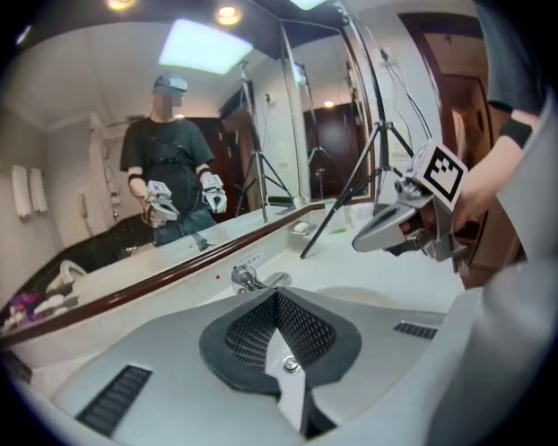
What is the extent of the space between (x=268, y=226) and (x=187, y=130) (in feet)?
2.552

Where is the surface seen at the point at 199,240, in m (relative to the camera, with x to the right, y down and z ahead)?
(-0.263, 0.061, 0.408)

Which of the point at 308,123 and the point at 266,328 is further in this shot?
the point at 308,123

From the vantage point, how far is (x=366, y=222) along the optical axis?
61.6 centimetres

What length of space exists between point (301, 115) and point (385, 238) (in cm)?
91.2

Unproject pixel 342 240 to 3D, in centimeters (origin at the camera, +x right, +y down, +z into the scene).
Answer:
(26.7, 7.3, 54.1)

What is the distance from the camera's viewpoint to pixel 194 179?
2.305 ft

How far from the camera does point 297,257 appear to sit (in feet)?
1.533

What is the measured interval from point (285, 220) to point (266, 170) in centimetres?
52.3

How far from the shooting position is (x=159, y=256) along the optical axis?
507 millimetres

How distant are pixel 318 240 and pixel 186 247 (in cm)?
63.0

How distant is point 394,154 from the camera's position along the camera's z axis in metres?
0.566

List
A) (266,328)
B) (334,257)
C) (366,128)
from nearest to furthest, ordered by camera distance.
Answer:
(266,328) < (334,257) < (366,128)

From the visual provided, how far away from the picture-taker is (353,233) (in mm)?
576

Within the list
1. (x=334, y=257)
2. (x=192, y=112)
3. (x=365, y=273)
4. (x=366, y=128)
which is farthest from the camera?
(x=192, y=112)

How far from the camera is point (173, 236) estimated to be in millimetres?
650

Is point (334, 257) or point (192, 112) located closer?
point (334, 257)

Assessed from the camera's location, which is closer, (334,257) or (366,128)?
(334,257)

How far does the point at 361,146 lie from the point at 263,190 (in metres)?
0.639

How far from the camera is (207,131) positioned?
133.7cm

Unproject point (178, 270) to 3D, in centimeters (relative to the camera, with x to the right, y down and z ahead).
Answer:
(-21.2, 10.3, 24.0)

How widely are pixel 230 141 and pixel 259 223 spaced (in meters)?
1.309

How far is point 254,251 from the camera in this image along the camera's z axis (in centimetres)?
39.3
